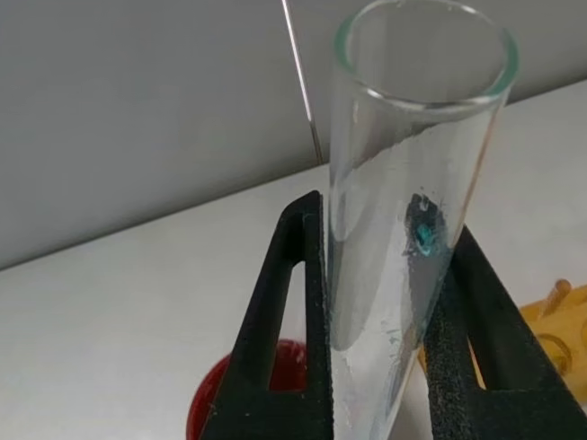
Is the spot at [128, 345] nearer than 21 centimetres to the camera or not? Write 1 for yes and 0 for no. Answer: 0
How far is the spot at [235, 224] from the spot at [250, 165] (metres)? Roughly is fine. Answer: 0.04 metres.
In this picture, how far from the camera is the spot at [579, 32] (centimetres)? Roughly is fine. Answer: 41 centimetres.
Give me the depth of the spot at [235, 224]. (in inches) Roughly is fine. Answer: 17 inches.
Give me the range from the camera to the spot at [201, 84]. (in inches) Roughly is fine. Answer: 14 inches.
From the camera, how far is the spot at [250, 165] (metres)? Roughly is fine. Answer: 0.43 metres.
